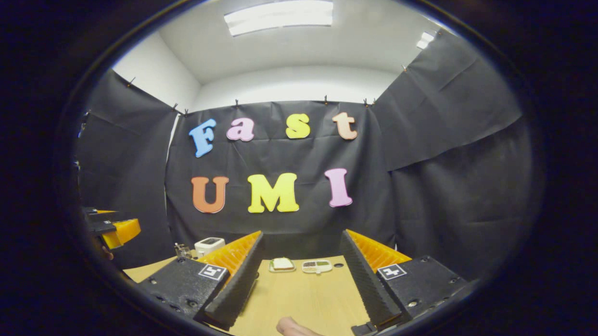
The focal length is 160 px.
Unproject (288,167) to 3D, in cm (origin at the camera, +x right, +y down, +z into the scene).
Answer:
(-7.5, -0.8, 115.4)

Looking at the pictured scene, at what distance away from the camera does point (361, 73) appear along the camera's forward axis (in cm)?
188.5

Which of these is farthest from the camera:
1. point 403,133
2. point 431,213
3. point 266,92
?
point 266,92

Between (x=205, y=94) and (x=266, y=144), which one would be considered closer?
(x=266, y=144)

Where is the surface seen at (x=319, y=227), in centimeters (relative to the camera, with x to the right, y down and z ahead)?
(14.2, 46.0, 98.7)

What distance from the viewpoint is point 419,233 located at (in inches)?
26.00

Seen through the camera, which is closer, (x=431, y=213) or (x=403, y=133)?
(x=431, y=213)

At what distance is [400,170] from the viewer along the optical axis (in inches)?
37.31

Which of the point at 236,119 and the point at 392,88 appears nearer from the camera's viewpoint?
the point at 392,88

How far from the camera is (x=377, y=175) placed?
3.544 feet

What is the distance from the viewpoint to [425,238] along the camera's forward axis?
0.604m

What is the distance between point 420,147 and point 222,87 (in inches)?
97.07

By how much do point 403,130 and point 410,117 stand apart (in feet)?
0.427

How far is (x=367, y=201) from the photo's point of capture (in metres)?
1.036

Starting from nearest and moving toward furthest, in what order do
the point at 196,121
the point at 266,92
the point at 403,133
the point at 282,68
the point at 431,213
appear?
the point at 431,213
the point at 403,133
the point at 196,121
the point at 266,92
the point at 282,68

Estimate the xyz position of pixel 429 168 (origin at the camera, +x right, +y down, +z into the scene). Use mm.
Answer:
(749, -3, 653)

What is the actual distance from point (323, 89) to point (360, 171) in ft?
4.375

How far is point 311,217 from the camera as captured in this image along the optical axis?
39.76 inches

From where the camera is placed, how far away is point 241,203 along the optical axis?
104.0 cm

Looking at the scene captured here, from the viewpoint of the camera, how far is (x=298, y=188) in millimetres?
1097

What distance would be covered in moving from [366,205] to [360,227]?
0.187 meters

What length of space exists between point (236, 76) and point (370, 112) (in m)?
2.053

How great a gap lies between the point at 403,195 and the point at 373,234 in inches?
15.11
